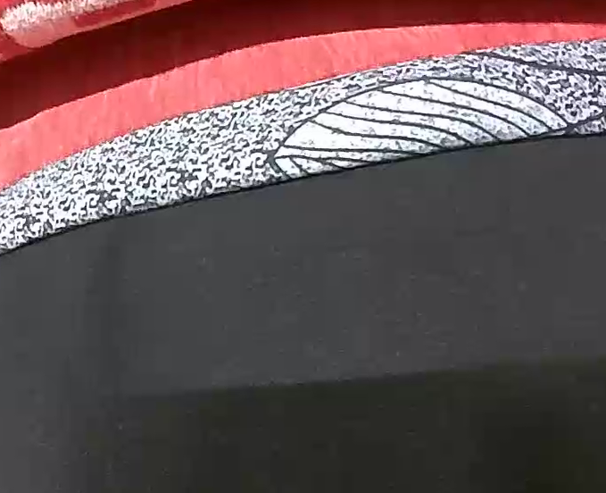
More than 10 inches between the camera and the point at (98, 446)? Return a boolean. False
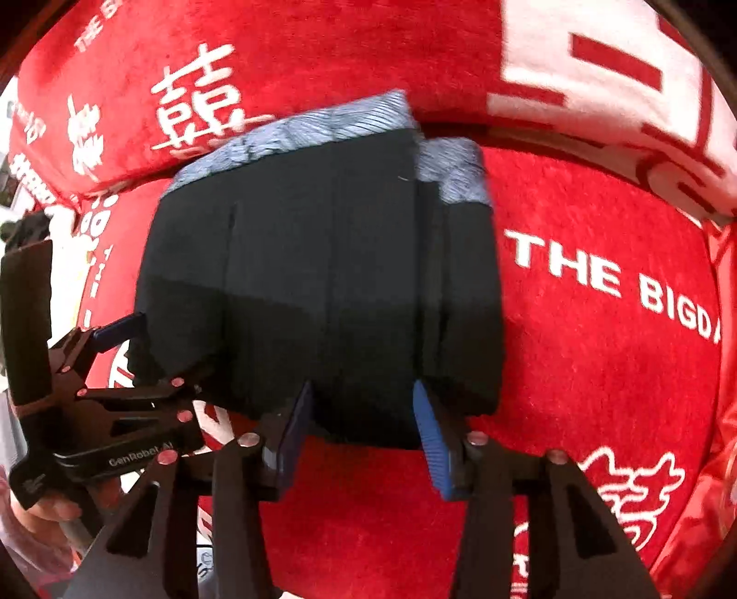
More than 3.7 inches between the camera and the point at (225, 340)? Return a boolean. True
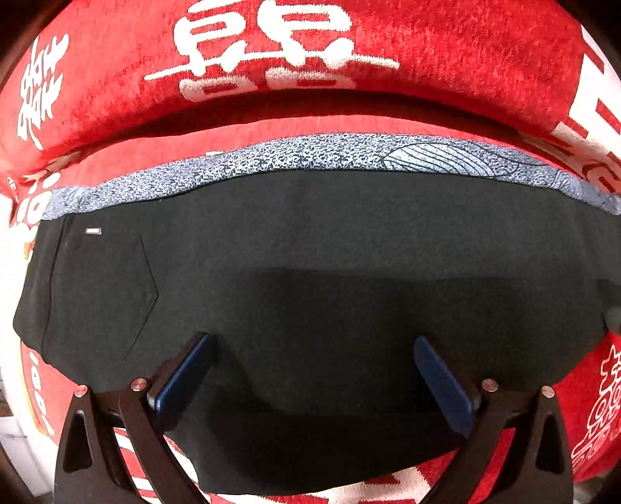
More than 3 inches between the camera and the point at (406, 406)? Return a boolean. True
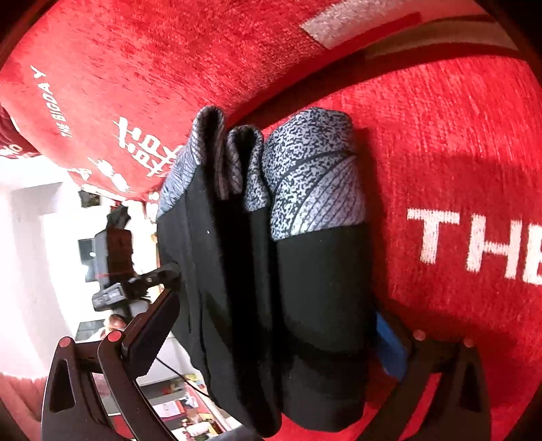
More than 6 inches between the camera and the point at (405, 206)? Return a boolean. False
